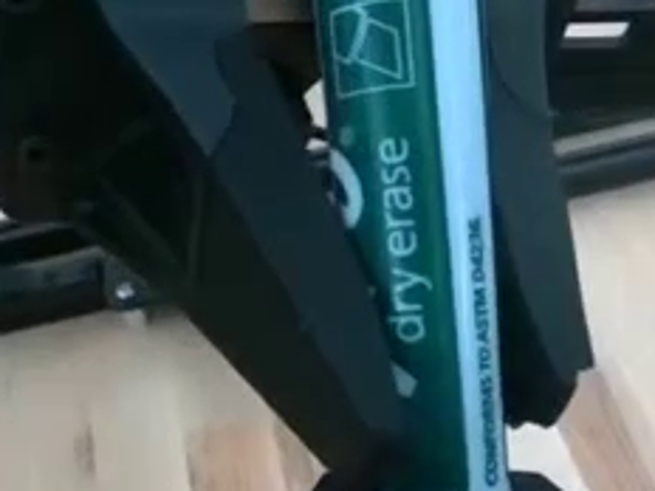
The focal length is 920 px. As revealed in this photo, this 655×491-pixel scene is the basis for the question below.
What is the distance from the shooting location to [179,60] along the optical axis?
0.334ft

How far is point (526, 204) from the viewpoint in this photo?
103mm

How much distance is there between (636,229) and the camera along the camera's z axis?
52.1 centimetres

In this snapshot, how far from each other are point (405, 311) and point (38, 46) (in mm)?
59

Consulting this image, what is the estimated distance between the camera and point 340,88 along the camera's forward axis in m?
0.097

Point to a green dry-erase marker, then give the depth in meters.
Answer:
(405, 258), 0.092 meters

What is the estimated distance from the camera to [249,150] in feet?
0.321

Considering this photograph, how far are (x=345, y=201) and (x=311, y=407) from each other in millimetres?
21

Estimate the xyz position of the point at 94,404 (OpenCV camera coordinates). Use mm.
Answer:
(-119, 82, 465)

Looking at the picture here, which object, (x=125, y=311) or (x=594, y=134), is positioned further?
(x=594, y=134)

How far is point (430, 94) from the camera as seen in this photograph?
0.093m

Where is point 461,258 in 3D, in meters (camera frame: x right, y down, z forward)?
(0.013, 0.001, 0.092)

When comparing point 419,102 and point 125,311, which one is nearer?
point 419,102

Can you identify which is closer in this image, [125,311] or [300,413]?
[300,413]

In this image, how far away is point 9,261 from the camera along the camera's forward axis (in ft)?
1.752

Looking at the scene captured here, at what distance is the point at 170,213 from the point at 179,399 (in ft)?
1.189

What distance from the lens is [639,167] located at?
1.788 ft
